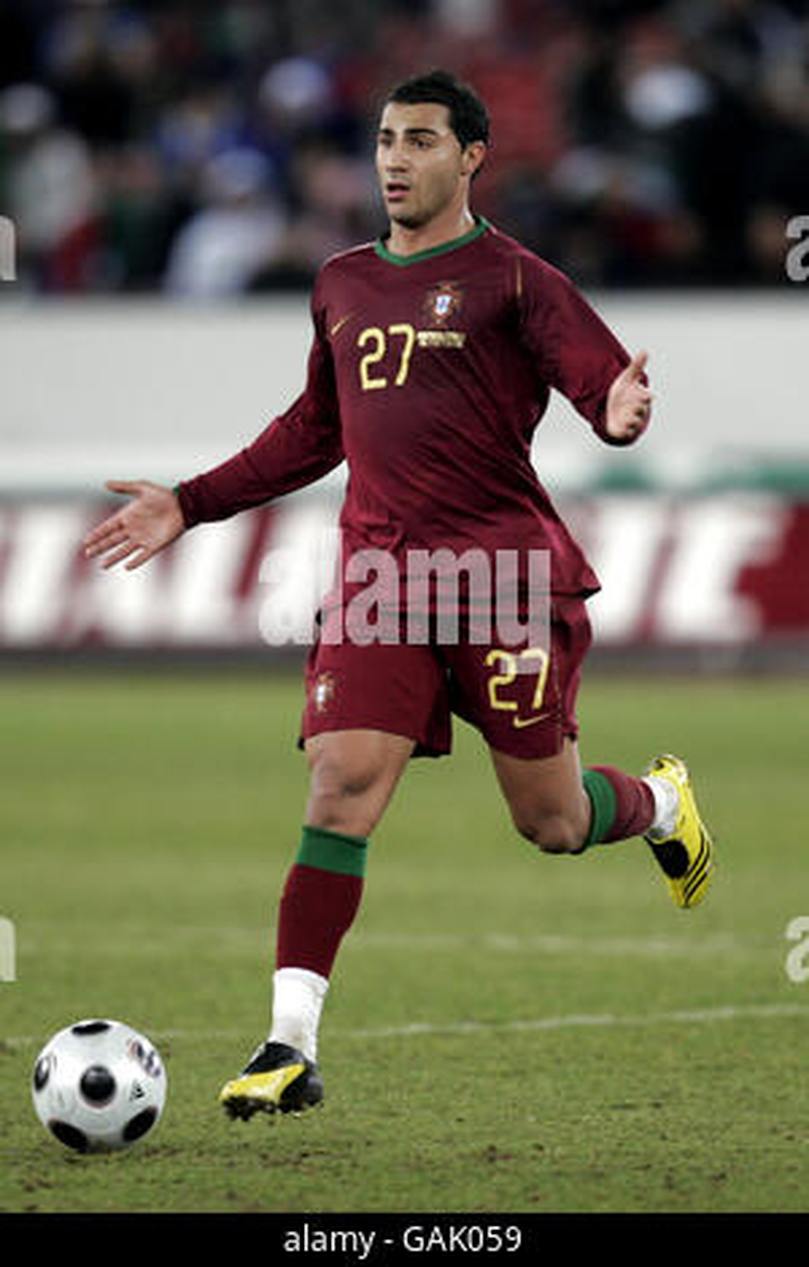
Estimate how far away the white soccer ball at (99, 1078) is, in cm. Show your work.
Edge pixels: (31, 1085), (167, 1085)
Actual span ≈ 30.0 cm
Apparent span = 167 − 31 = 136 px
Focal length ≈ 5000 px
Distance = focal length × actual span ÷ apparent span = 5000 × 30.0 ÷ 136 = 1102.9 cm
